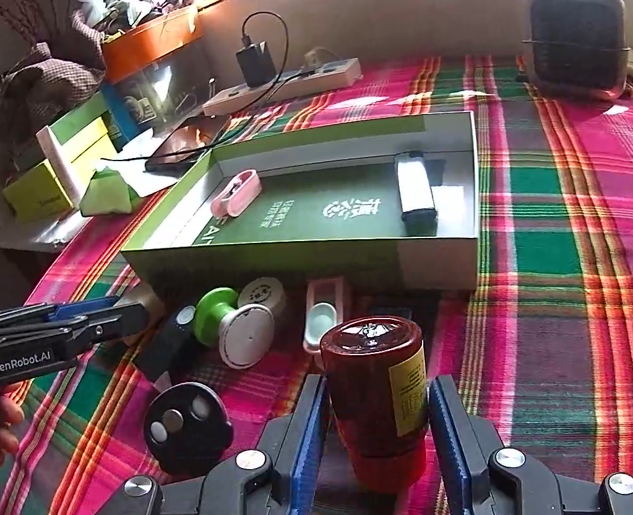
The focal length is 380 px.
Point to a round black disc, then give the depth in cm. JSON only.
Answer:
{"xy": [186, 426], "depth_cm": 15.4}

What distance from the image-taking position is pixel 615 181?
0.678ft

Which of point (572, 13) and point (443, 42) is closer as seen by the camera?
point (572, 13)

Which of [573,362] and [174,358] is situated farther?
[174,358]

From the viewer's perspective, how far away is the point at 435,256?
0.566ft

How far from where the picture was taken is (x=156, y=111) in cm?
66.4

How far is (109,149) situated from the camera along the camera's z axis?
2.028ft

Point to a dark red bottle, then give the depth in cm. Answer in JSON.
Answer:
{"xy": [378, 389], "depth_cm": 10.1}

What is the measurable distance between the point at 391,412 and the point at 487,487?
40mm

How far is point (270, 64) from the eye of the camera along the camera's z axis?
1.820ft

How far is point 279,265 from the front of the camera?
0.210m

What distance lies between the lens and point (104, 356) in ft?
0.785

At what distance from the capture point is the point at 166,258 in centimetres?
24.0

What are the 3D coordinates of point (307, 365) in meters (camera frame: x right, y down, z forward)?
(-0.005, 0.052, 0.180)

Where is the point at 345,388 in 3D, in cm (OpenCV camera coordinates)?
(0.8, 3.7, 10.4)

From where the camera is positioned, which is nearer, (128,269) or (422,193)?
(422,193)

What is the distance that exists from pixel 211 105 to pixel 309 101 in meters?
0.194

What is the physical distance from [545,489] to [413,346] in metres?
0.054

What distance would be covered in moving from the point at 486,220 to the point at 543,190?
0.055m
